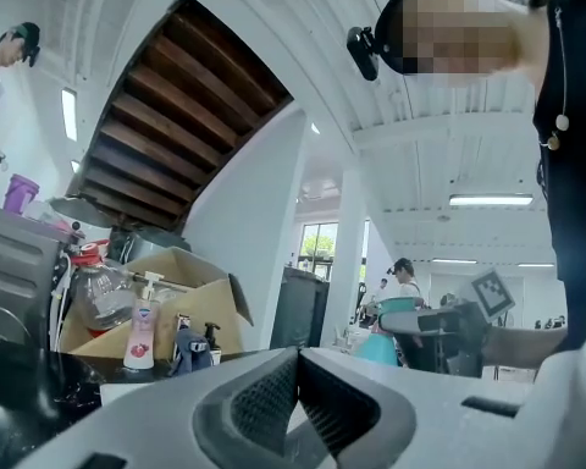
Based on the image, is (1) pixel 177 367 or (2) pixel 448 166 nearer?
(1) pixel 177 367

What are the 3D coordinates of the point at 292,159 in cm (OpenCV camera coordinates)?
(-0.5, -59.3, 142.4)

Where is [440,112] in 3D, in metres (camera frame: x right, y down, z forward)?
(1.385, -1.213, 1.352)

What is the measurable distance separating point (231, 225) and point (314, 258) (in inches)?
79.41

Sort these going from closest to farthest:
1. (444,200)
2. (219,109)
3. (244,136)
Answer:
(219,109)
(244,136)
(444,200)

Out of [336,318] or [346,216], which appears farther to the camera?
[346,216]

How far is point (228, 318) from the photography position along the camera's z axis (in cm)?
58.7

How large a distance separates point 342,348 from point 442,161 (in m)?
2.391

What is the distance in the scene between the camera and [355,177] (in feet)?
6.694

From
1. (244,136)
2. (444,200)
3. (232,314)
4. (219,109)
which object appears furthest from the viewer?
(444,200)

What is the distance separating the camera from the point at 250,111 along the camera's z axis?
158.1 centimetres

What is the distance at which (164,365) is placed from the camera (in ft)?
1.213

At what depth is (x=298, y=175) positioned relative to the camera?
138.4 centimetres

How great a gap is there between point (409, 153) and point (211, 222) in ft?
7.846

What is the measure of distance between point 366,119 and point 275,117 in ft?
3.026

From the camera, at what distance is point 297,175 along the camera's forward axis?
4.519 feet

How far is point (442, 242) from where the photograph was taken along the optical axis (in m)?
3.653

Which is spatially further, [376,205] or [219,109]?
[376,205]

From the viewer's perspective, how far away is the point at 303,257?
342.5 centimetres

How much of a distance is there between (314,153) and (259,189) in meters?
1.046

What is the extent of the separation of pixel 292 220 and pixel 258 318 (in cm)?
69.3

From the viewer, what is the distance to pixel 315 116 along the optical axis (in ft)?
5.079

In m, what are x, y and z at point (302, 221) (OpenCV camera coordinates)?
(0.172, -0.245, 3.483)
